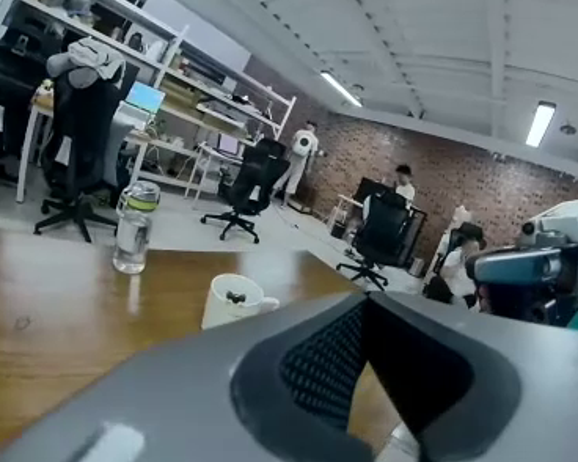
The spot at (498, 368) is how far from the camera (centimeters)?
4.3 cm
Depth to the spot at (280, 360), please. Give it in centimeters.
7.0 cm
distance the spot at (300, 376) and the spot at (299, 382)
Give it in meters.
0.002 m
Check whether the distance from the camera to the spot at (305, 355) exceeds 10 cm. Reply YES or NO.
NO
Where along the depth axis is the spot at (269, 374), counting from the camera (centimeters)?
6.6 cm
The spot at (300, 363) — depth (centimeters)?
7.6 cm
